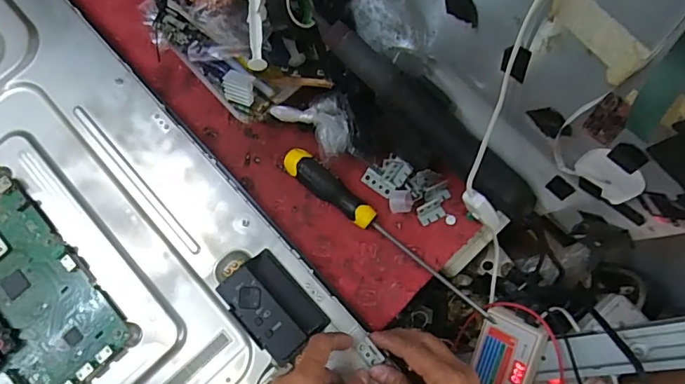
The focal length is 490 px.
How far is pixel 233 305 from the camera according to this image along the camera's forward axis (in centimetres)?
43.0

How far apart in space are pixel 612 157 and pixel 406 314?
0.326 meters

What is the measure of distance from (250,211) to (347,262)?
106 millimetres

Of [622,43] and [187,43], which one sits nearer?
[622,43]

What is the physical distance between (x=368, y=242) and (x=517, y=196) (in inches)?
5.67

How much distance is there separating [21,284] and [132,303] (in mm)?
106

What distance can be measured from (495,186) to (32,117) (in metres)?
0.463

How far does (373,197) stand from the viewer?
19.12 inches

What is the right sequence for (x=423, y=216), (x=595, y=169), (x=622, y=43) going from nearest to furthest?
(x=622, y=43)
(x=595, y=169)
(x=423, y=216)

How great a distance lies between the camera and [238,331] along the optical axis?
0.448 m

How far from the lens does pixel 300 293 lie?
1.477 ft

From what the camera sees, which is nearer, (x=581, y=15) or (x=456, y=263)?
(x=581, y=15)

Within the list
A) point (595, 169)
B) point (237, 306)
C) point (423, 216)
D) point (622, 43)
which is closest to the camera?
point (622, 43)

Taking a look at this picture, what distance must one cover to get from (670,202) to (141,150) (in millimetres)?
446

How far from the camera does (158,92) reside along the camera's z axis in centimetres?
52.2

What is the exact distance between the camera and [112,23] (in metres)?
0.539

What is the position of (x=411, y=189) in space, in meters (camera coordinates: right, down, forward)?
(0.067, -0.002, 0.474)

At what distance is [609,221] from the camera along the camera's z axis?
36.8 cm

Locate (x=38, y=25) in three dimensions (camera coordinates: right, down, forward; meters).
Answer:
(-0.323, -0.177, 0.518)

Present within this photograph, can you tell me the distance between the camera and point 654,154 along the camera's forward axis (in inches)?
10.85

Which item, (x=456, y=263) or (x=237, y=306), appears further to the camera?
(x=456, y=263)

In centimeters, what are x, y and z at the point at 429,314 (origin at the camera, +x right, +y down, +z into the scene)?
(10.4, 14.7, 58.5)

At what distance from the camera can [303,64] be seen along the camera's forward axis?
0.466m
